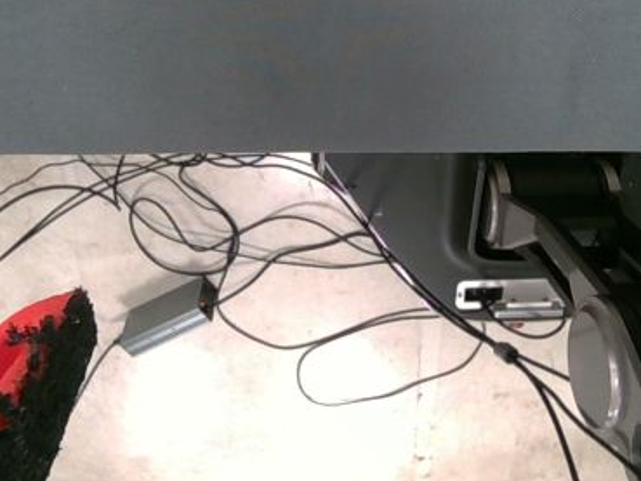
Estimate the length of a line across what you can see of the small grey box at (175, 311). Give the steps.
Actual span ≈ 23.2 cm
Opposite edges: (121, 337), (215, 293)
Span in pixels = √((215 − 121)² + (337 − 293)²) = 104 px
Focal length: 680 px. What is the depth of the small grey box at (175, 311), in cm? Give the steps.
Distance from the camera = focal length × actual span / span in pixels = 680 × 23.2 / 104 = 151.7 cm
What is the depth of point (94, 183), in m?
1.348
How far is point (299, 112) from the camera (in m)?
0.244
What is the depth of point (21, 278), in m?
1.483
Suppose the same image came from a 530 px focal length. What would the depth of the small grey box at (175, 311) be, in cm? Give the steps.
Distance from the camera = focal length × actual span / span in pixels = 530 × 23.2 / 104 = 118.2 cm
